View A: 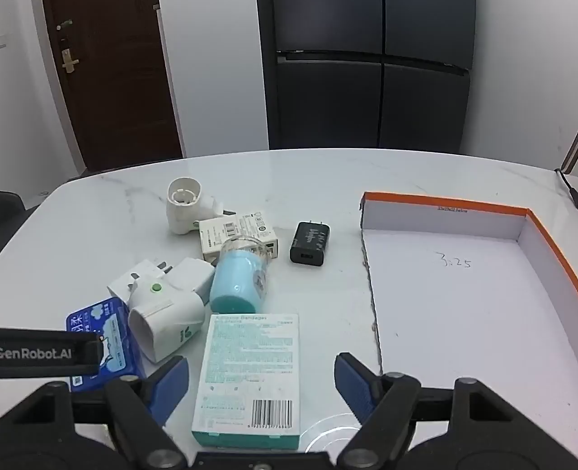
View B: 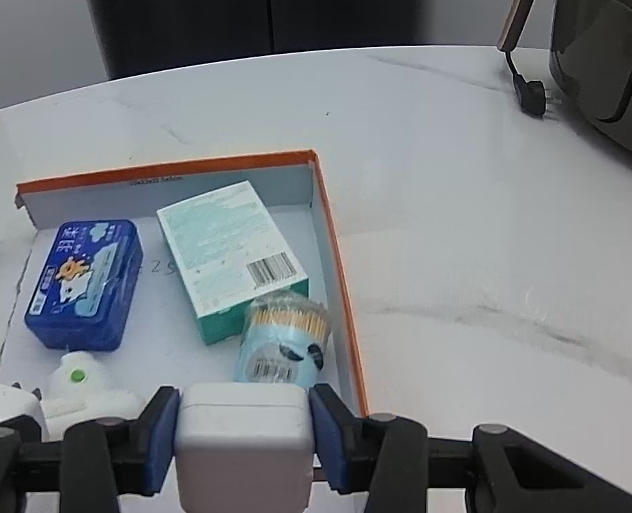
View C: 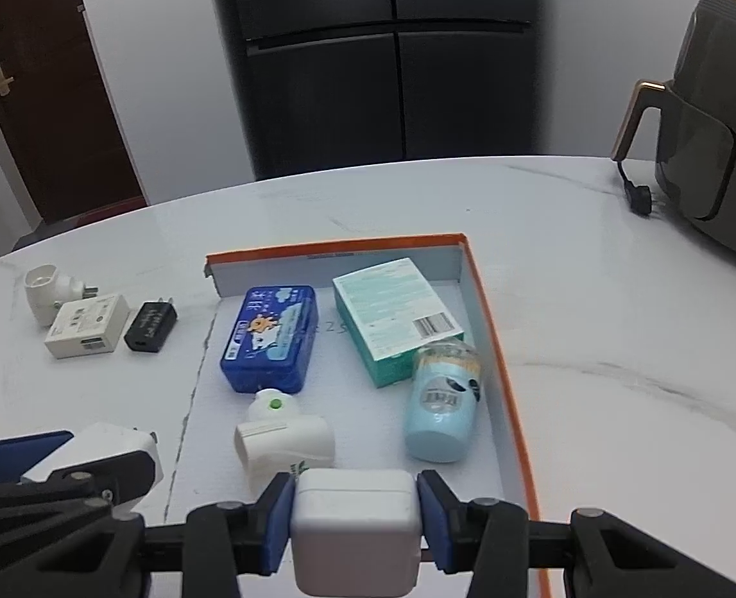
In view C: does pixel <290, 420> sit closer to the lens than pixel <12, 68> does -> Yes.
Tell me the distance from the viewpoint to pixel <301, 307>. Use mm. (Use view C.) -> 367 millimetres.
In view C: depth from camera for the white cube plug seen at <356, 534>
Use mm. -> 110 millimetres.
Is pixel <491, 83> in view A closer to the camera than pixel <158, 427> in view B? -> No.
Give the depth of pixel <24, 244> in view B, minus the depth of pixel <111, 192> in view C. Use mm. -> -1823 millimetres.
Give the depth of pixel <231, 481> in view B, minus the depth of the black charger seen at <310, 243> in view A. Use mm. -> -222 millimetres.
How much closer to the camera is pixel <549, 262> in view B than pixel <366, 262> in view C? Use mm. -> 61 millimetres.
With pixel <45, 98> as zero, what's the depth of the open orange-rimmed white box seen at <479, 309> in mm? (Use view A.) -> -1378 millimetres.
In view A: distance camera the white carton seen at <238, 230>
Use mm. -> 351 millimetres.
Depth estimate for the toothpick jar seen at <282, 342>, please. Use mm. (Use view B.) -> 254 millimetres.
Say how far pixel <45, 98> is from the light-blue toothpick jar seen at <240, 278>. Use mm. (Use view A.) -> 2285 millimetres.
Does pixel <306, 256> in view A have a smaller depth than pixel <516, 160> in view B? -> Yes.
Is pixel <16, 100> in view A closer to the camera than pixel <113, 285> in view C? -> No.
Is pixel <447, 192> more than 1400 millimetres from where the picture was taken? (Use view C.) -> No.
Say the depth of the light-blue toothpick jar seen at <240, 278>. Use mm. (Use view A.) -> 272 millimetres.
